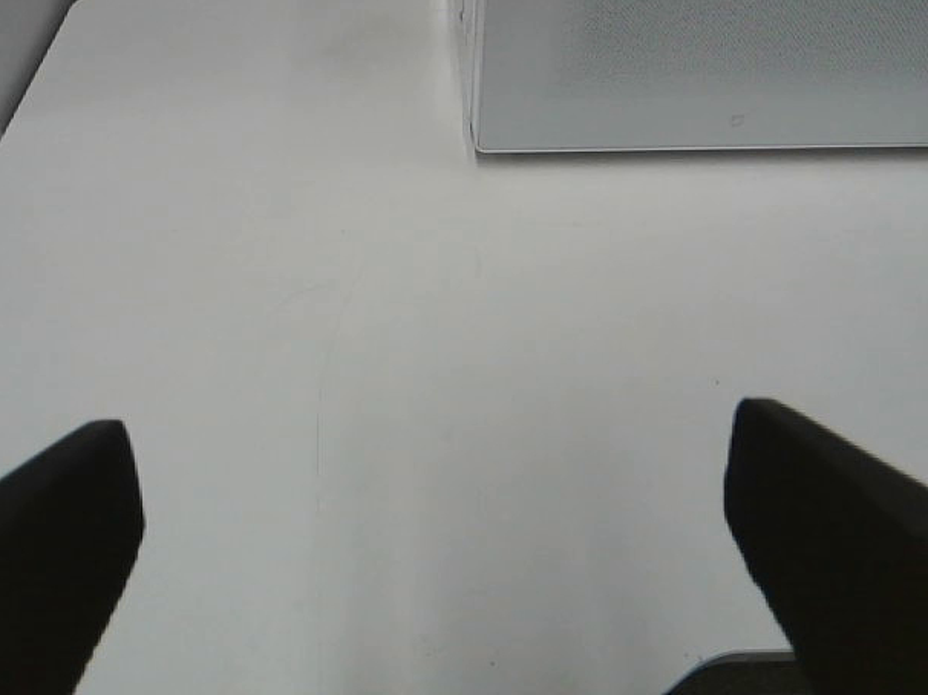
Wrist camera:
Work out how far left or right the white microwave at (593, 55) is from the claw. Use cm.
right: 10.5
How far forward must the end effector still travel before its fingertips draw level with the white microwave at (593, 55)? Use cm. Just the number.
39.6
